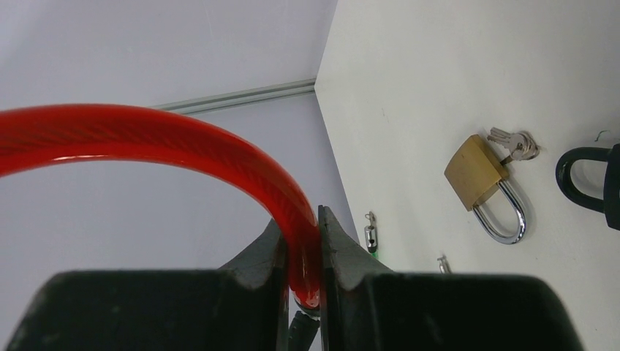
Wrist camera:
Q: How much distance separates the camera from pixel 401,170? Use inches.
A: 19.0 in.
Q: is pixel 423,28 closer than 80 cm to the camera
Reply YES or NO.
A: YES.
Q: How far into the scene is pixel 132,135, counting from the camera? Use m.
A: 0.072 m.
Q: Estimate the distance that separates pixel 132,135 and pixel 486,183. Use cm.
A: 30.2 cm.
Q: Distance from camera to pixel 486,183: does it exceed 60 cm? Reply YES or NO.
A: NO.
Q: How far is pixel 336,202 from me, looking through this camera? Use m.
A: 0.825 m.
